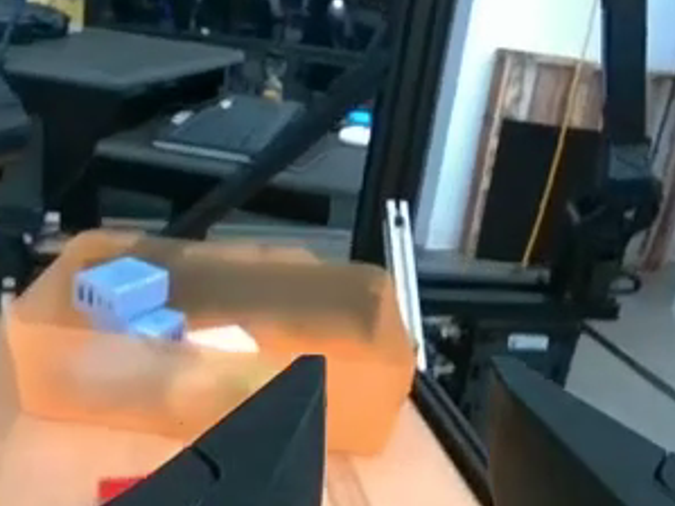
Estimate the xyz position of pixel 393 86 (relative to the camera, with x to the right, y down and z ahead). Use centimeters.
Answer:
(4.7, -14.0, 61.9)

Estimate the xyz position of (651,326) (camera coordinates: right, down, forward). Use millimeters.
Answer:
(1387, 325, 3228)

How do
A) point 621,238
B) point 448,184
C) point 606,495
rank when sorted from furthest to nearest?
1. point 448,184
2. point 621,238
3. point 606,495

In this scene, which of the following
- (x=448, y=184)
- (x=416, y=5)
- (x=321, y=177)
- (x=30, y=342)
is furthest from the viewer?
(x=448, y=184)

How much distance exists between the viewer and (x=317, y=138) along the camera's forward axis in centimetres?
62.1

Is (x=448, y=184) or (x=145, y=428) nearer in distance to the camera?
(x=145, y=428)

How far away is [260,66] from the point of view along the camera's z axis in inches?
54.22

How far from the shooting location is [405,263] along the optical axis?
63.4 cm

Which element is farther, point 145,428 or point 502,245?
point 502,245

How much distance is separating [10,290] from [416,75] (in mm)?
374

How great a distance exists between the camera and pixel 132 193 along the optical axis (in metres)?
0.930

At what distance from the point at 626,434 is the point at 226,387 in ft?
1.280

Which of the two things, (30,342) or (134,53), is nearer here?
(30,342)

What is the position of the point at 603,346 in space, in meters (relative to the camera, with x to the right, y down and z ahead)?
(1.046, 0.369, 2.870)

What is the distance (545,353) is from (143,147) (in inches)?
20.78

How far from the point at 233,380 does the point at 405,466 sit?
0.125 metres

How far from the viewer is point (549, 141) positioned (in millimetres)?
3441

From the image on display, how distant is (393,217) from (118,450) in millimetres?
317

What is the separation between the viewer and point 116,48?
3.824 ft

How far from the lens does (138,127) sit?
96.9cm

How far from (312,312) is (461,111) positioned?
299.9 cm

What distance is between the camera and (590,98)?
3.362 m

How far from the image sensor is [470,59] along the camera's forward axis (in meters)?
3.370
